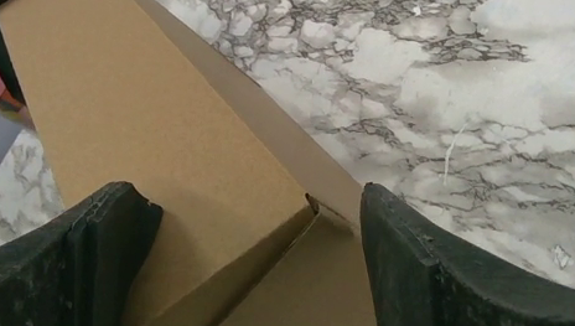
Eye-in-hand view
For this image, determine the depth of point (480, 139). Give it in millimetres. Maybe 315 millimetres.
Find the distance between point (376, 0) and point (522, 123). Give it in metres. I get 0.156 metres.
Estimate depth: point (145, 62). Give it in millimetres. It's about 190 millimetres away.
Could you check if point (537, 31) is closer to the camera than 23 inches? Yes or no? Yes
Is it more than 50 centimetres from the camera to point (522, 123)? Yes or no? No
